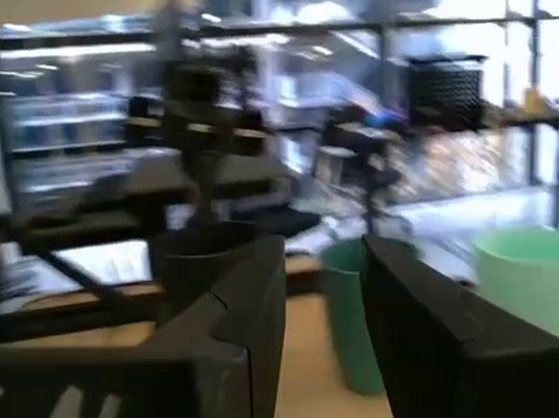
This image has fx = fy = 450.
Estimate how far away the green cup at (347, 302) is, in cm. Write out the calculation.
Actual size ≈ 11.5 cm
Edges: (339, 240), (359, 393)
Size in the image = √((359 − 339)² + (393 − 240)²) = 154 px
Depth = focal length × actual size ÷ size in the image = 450 × 11.5 ÷ 154 = 33.6 cm
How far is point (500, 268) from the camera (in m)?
0.34
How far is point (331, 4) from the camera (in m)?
3.76
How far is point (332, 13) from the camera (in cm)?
377.1
